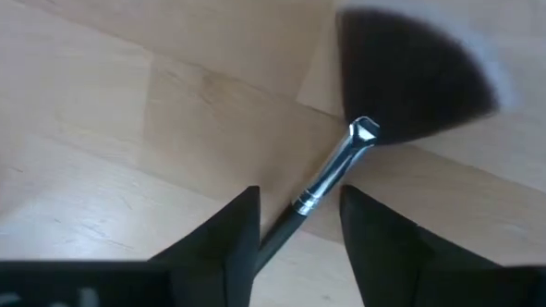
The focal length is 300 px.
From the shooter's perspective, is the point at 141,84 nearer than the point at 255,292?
Yes

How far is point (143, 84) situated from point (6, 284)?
5.1 centimetres

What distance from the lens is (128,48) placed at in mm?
69

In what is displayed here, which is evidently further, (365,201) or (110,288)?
(365,201)

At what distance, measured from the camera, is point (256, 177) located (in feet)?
0.265

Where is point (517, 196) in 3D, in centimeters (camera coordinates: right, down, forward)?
(6.3, 1.1, 7.6)

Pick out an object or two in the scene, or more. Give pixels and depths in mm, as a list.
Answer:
- fan brush (415, 71): 65 mm

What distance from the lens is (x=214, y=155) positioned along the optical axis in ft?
0.260

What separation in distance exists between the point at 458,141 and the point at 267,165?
0.154 feet

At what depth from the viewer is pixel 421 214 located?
0.266ft

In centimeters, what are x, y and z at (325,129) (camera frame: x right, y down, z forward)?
(1.3, -0.6, 7.3)

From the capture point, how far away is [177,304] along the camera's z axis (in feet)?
0.111

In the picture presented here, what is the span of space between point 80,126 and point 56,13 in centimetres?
2.7

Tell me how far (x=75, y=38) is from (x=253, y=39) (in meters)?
0.041

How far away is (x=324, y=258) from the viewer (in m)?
0.092

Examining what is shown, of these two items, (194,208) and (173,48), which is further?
(194,208)

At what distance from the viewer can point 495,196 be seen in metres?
0.077

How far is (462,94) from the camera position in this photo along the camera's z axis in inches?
2.60
